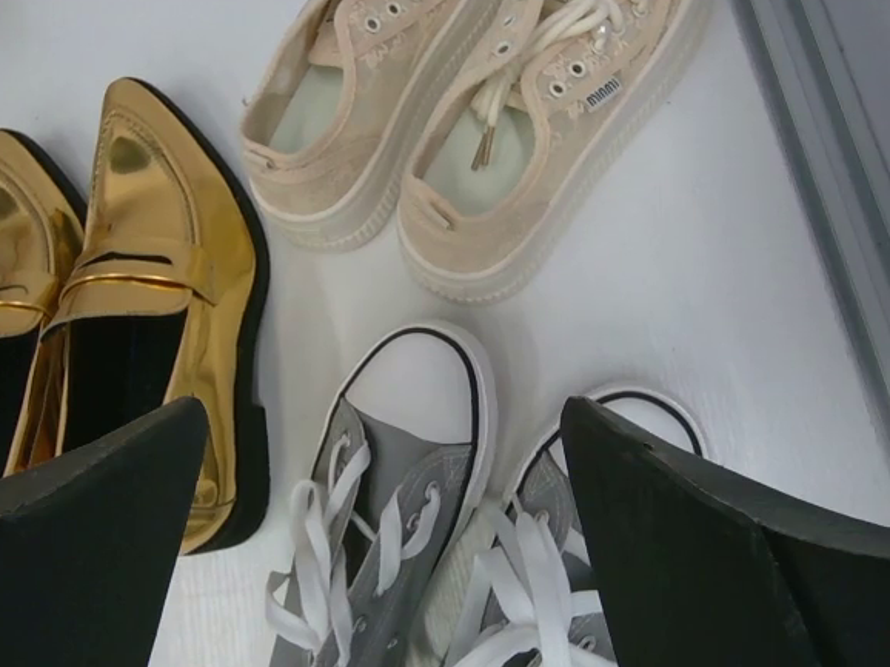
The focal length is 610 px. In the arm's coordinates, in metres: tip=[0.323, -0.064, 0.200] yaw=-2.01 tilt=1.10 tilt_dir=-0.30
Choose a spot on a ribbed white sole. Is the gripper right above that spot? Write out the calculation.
Ribbed white sole: at (487, 287)
Where the gripper would land: (465, 432)
Gap right in the picture ≈ 0.011 m
Gap up in the picture ≈ 0.074 m
Picture right, in the arm's axes = (cos(yaw), sin(yaw)) = (cos(-2.01), sin(-2.01)) = (-0.425, -0.905)
Picture up, in the arm's axes = (-sin(yaw), cos(yaw)) = (0.905, -0.425)
Move = gap right * picture right + gap up * picture up = 0.011 * (-0.425, -0.905) + 0.074 * (0.905, -0.425) = (0.062, -0.041) m
Target = tip + move = (0.323, -0.064) + (0.062, -0.041) = (0.385, -0.105) m
Distance to move = sqrt(0.062^2 + (-0.041)^2) = 0.074 m
Lined up (within 0.02 m)? 0.074 >= 0.02, so no
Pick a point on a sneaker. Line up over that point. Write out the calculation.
Sneaker: at (590, 40)
Where the gripper would land: (465, 432)
Gap right in the picture ≈ 0.064 m
Gap up in the picture ≈ 0.166 m
Picture right, in the arm's axes = (cos(yaw), sin(yaw)) = (cos(-2.01), sin(-2.01)) = (-0.425, -0.905)
Picture up, in the arm's axes = (-sin(yaw), cos(yaw)) = (0.905, -0.425)
Move = gap right * picture right + gap up * picture up = 0.064 * (-0.425, -0.905) + 0.166 * (0.905, -0.425) = (0.123, -0.128) m
Target = tip + move = (0.323, -0.064) + (0.123, -0.128) = (0.446, -0.192) m
Distance to move = sqrt(0.123^2 + (-0.128)^2) = 0.178 m
Lined up to begin with (within 0.02 m)? 0.178 >= 0.02, so no
